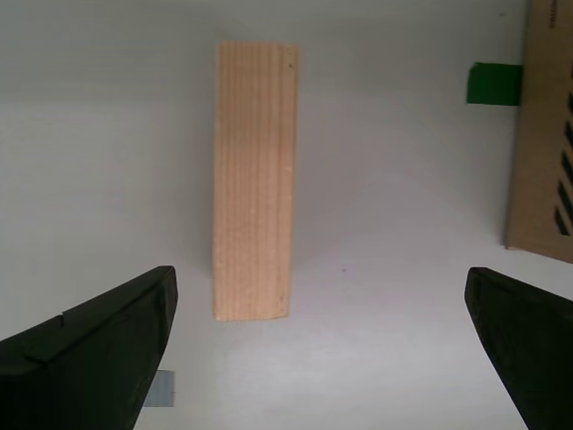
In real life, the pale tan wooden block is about 12.2 centimetres long.
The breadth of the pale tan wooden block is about 3.5 centimetres.
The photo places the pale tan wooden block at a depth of 16.8 centimetres.
